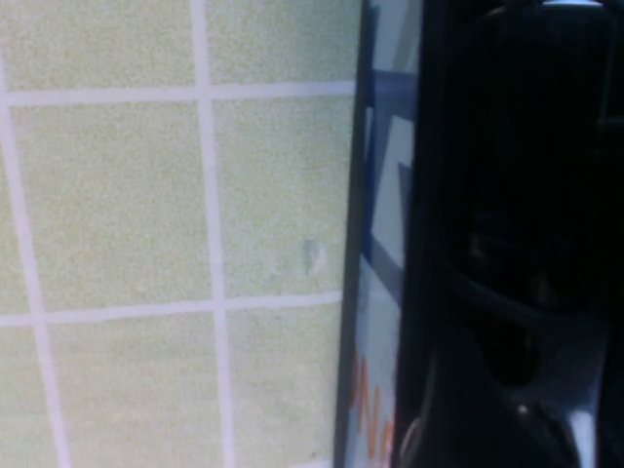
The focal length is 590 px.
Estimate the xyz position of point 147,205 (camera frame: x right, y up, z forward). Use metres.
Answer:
(-0.041, 0.010, 0.149)

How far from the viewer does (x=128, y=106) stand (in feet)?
0.47

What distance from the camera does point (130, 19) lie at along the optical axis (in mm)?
138

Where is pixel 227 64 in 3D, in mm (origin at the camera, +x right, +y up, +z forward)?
(-20, 44, 142)

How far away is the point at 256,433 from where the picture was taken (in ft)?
0.56

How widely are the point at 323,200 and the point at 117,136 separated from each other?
0.174ft

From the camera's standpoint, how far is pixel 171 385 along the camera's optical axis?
0.533 ft

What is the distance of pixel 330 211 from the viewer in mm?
155

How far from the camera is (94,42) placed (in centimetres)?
13.9

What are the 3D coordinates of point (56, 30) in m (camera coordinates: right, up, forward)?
(-0.058, 0.050, 0.137)

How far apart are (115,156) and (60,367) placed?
5.8 cm

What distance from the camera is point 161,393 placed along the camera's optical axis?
6.41 inches

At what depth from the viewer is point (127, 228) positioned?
0.15 metres

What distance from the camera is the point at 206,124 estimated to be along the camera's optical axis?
145 millimetres

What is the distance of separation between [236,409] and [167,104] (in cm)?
8.4

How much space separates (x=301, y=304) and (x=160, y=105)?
0.06 m

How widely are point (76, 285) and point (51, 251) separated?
11mm
